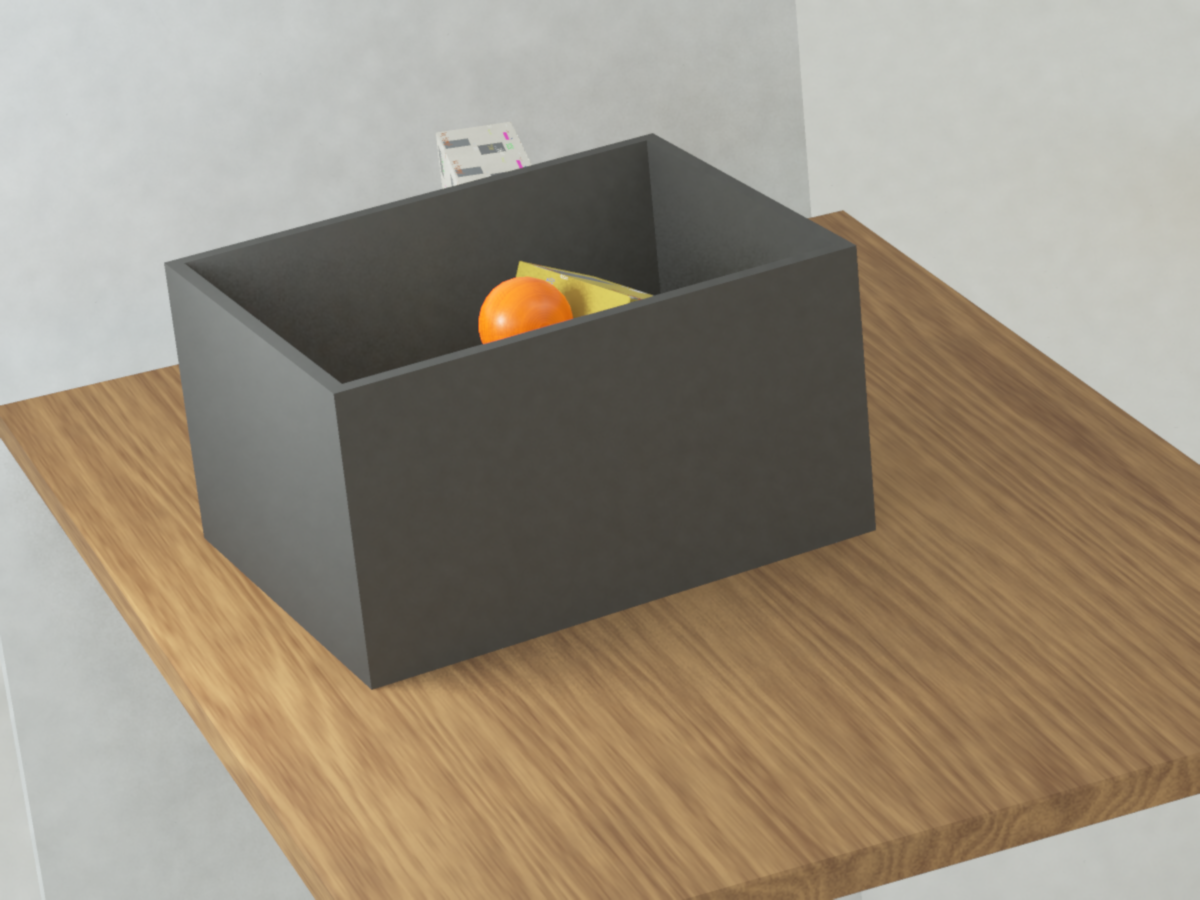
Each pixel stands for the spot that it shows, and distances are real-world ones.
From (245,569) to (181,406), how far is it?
333 mm

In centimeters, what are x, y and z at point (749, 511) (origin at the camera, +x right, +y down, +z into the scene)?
(10.5, 4.3, 280.8)

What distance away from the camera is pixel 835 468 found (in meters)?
2.831

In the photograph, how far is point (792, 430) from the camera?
280.3 centimetres

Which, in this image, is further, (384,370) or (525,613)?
(384,370)

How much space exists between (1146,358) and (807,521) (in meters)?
2.704

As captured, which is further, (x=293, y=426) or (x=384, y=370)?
(x=384, y=370)

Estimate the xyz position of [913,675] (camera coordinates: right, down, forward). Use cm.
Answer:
(20.9, 15.0, 265.8)

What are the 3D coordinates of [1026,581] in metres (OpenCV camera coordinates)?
(0.296, 0.091, 2.770)

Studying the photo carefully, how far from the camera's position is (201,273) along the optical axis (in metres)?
2.872

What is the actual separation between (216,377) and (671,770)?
19.09 inches

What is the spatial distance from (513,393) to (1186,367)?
287.1 cm

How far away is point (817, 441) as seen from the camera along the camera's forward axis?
2.816 metres

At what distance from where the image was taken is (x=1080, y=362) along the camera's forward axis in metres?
5.473

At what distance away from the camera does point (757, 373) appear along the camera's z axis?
2.773m

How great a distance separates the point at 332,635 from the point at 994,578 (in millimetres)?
461

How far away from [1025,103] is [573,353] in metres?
3.841

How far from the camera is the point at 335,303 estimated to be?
293.2 cm

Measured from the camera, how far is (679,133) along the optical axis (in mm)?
3479

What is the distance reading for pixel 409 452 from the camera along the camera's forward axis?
2662mm
